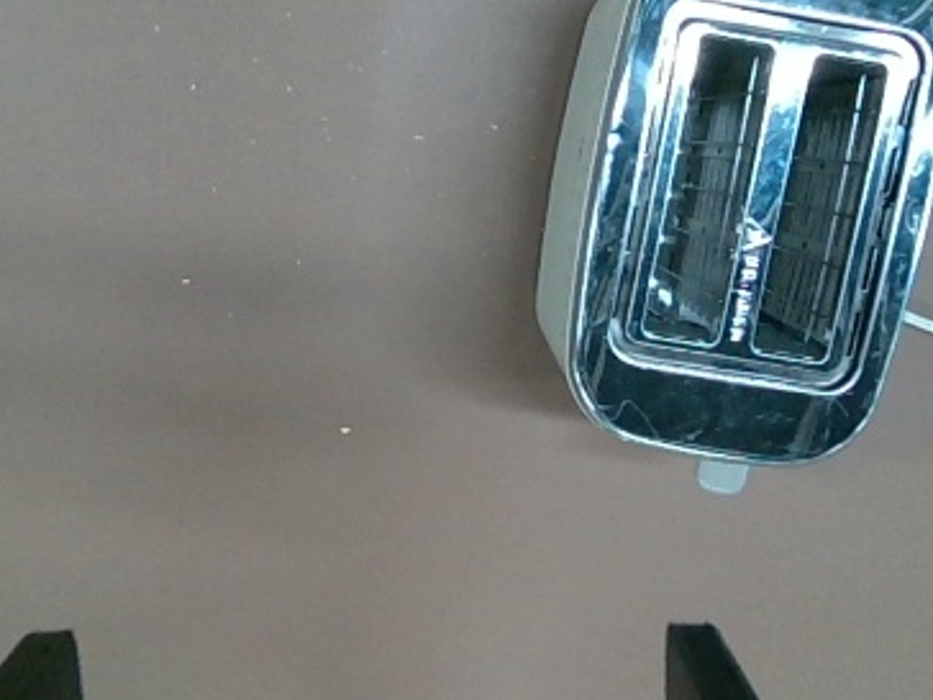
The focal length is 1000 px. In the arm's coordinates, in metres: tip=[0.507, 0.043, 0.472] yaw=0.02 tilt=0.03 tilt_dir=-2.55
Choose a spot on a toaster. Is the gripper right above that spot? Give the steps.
Toaster: at (754, 216)
Going straight down, the gripper lands at: (434, 278)
Offset right in the image: about 0.151 m
Offset up in the image: about 0.048 m
Image right, in the arm's axes = (cos(yaw), sin(yaw)) = (cos(0.02), sin(0.02)) = (1.000, 0.020)
Image up, in the arm's axes = (-sin(yaw), cos(yaw)) = (-0.020, 1.000)
Move = offset right * image right + offset up * image up = 0.151 * (1.000, 0.020) + 0.048 * (-0.020, 1.000) = (0.150, 0.051) m
Target = tip + move = (0.507, 0.043) + (0.150, 0.051) = (0.657, 0.094) m
Length of the move = sqrt(0.150^2 + 0.051^2) = 0.158 m
Lined up (within 0.02 m)? 0.158 >= 0.02, so no
